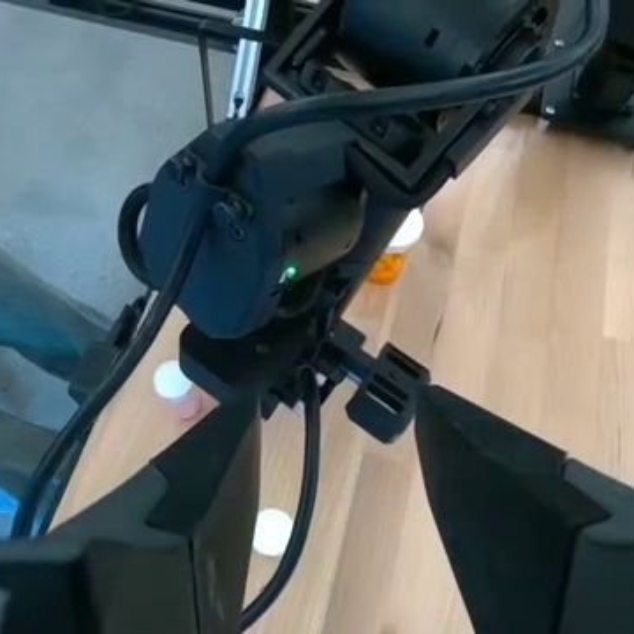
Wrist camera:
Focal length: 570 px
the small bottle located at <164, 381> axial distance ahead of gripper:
9 inches.
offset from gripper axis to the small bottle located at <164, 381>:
Left: 4 inches / down: 5 inches.
